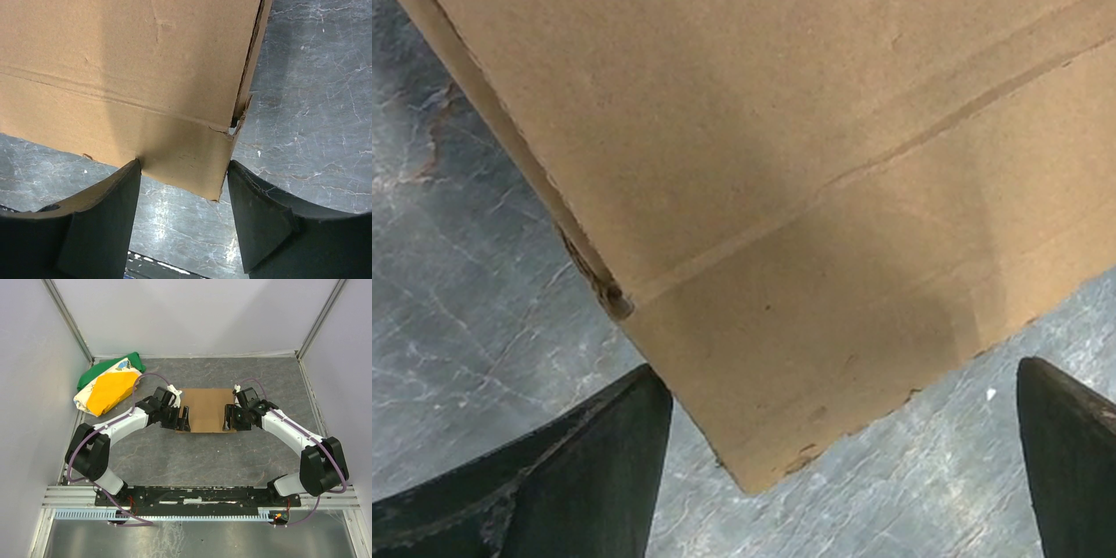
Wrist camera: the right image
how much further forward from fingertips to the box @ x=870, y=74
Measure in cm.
Something like 3.1 cm.
